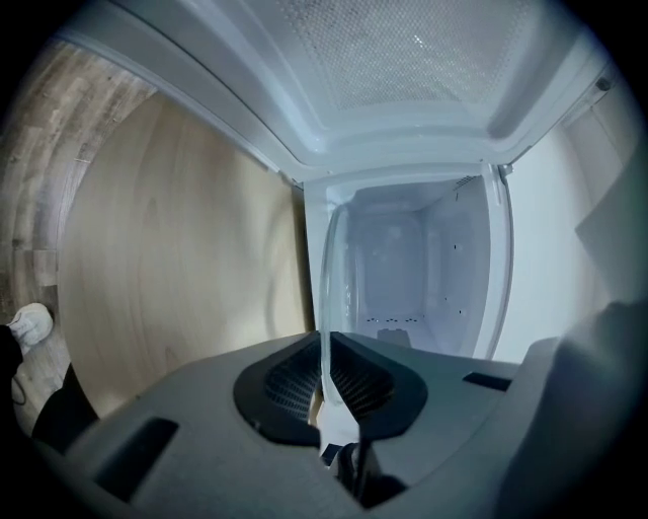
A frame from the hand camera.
Check if the spot at <320, 166> is closer to camera than the spot at <359, 210>.

yes

depth of the spot at <450, 262> relative to the spot at <295, 306>, how much more
Give it in metres. Number only.

0.066

distance the spot at <437, 154> and the spot at <359, 210>
Give it in metres. Number only.

0.259

From the camera's point of view, is the spot at <207, 184> more than 0.04 meters away?

yes

Compute the depth of the spot at <206, 223> in camera coordinates. Give it in metres. Number only.

0.079

